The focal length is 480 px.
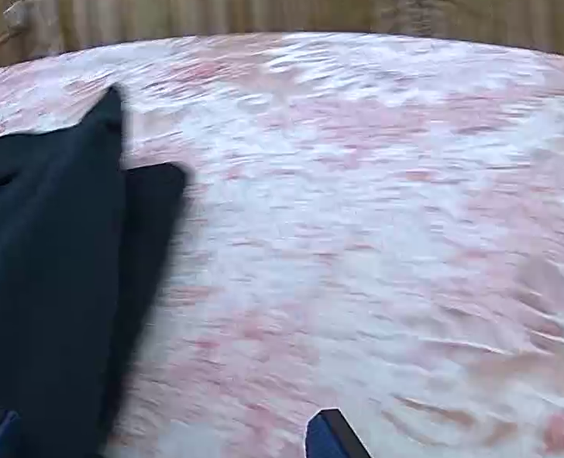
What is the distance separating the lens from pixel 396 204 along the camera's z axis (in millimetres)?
207

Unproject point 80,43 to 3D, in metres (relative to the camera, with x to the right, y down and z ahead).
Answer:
(-0.256, -0.260, 0.573)

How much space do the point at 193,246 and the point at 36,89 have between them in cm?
24.2

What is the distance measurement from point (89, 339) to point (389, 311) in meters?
0.103

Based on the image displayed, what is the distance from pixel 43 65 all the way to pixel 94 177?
0.273m

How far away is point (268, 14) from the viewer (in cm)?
53.9

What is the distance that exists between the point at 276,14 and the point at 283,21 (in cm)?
1.3

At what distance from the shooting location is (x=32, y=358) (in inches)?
4.79

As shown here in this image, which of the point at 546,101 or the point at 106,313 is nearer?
the point at 106,313

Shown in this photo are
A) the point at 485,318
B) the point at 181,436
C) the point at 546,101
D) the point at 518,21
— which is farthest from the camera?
the point at 518,21

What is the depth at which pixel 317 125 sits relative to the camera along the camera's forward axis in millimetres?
255

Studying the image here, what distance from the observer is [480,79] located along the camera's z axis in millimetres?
290

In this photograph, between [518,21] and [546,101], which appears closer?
[546,101]

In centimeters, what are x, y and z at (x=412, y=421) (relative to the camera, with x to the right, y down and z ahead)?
(4.3, 5.8, 13.7)

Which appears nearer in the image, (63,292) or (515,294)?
(63,292)

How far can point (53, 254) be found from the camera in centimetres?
14.3

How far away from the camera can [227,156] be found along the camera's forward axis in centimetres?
24.0

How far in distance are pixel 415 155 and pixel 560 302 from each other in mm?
101

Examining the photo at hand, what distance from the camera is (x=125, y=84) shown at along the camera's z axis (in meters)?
0.317

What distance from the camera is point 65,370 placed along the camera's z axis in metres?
0.124

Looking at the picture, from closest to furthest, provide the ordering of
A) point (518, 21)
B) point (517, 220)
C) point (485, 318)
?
point (485, 318) < point (517, 220) < point (518, 21)

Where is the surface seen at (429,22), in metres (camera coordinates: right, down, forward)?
(0.203, -0.266, 0.560)

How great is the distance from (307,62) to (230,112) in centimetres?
7.8
